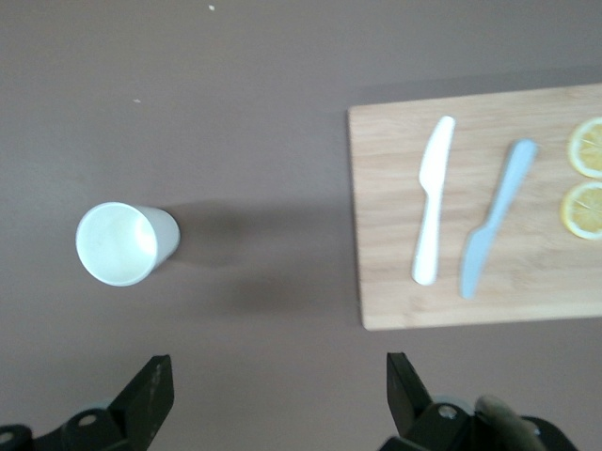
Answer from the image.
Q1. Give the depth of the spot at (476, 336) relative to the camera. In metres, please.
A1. 0.402 m

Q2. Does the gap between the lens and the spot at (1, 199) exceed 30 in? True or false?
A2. false

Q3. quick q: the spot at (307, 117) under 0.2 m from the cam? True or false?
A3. false

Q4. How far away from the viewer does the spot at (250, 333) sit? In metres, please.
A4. 0.415 m

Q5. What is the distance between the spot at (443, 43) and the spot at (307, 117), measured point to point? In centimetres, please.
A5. 15.9 cm

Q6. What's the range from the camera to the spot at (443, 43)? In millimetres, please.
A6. 372 mm

